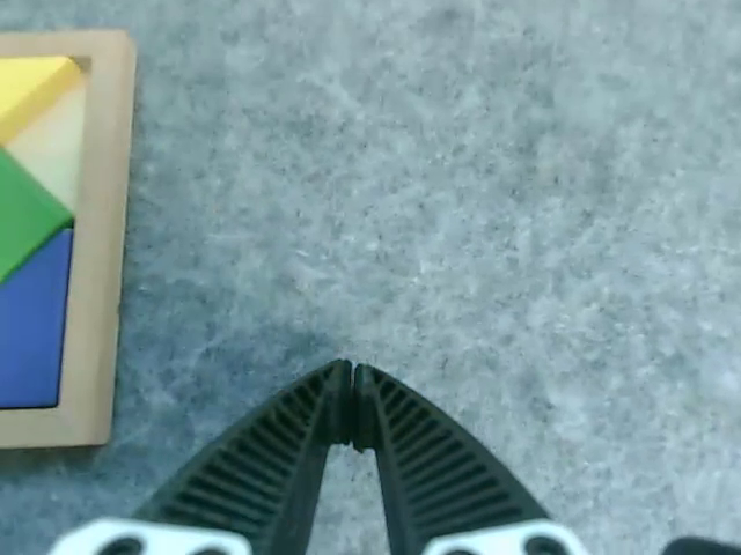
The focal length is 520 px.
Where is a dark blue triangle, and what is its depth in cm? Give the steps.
Position in the image: (35, 291)
Endpoints: (23, 407), (37, 251)
Span in the image = √((37 − 23)² + (407 − 251)²) = 157 px
True span ≈ 4.1 cm
Depth = focal length × true span / span in the image = 520 × 4.1 / 157 = 13.6 cm
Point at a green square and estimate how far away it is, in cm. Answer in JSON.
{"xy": [31, 214], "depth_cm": 14.4}
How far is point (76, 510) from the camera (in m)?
0.135
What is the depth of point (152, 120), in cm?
16.0
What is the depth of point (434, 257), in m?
0.150
